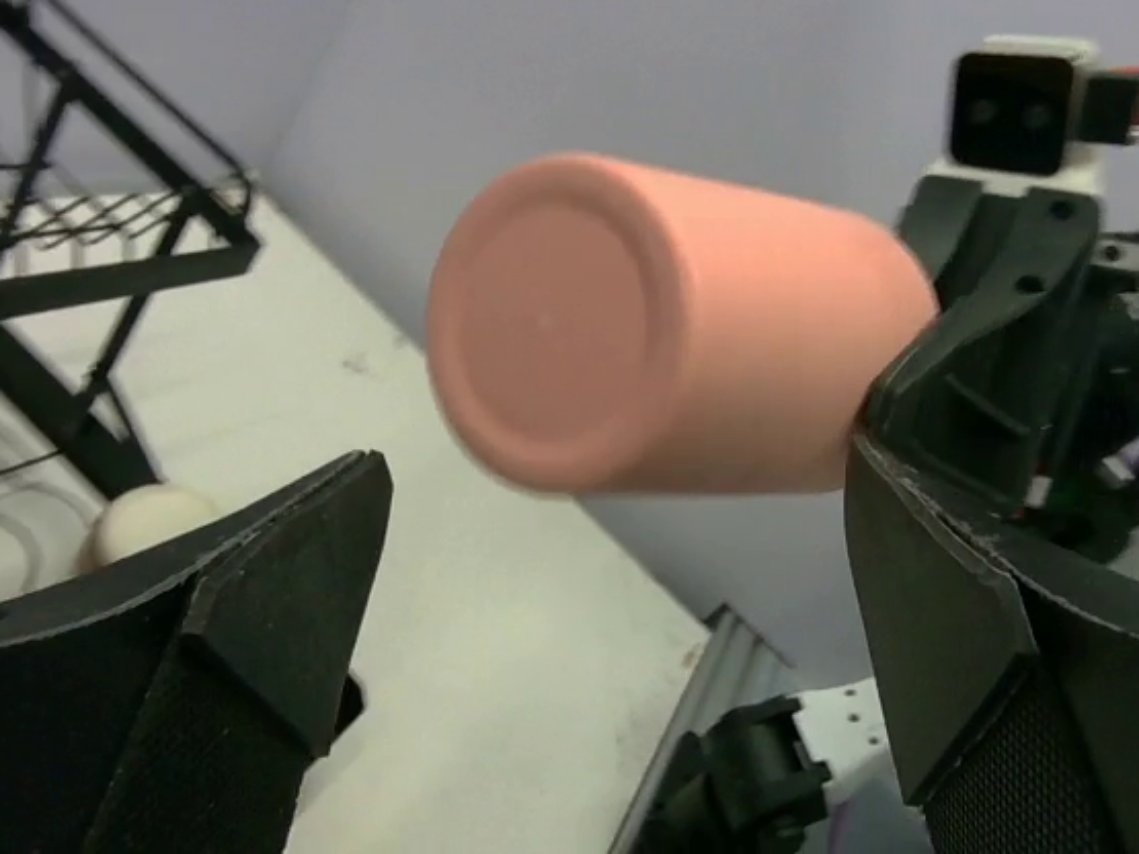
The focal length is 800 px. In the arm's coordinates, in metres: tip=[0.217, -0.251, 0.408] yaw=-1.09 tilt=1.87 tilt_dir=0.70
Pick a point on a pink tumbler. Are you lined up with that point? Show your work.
Pink tumbler: at (661, 333)
Where the gripper would land if lowered vertically: (606, 499)
Offset right in the image: about -0.008 m (as if seen from straight overhead; perspective puts the point's pixel right of the landing spot)
Offset up in the image: about 0.012 m
Image right, in the arm's axes = (cos(yaw), sin(yaw)) = (cos(-1.09), sin(-1.09)) = (0.462, -0.887)
Image up, in the arm's axes = (-sin(yaw), cos(yaw)) = (0.887, 0.462)
Move = offset right * image right + offset up * image up = -0.008 * (0.462, -0.887) + 0.012 * (0.887, 0.462) = (0.007, 0.013) m
Target = tip + move = (0.217, -0.251) + (0.007, 0.013) = (0.224, -0.238) m
Length of the move = sqrt(0.007^2 + 0.013^2) = 0.015 m
Lined up (within 0.02 m)? 0.015 < 0.02, so yes
